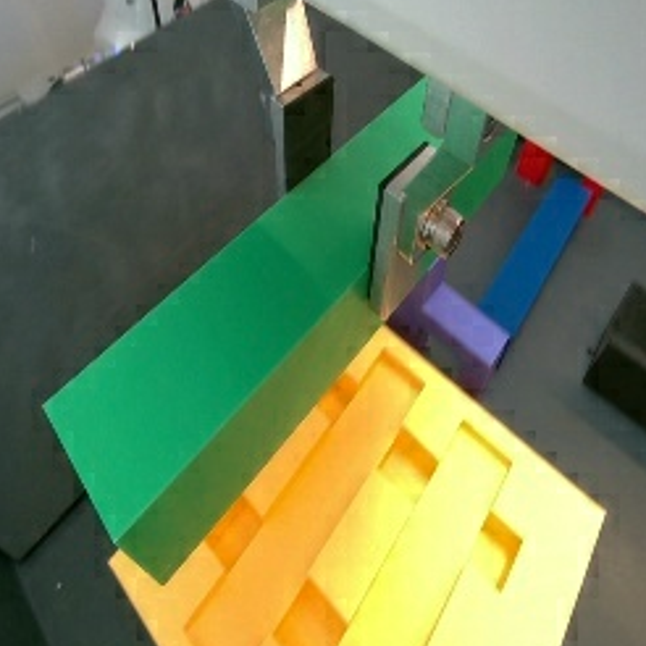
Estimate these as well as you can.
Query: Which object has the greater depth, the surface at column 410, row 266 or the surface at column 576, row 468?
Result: The surface at column 576, row 468
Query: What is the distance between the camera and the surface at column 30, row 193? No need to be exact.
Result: 31 cm
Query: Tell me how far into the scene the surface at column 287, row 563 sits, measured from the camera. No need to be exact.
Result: 27 cm
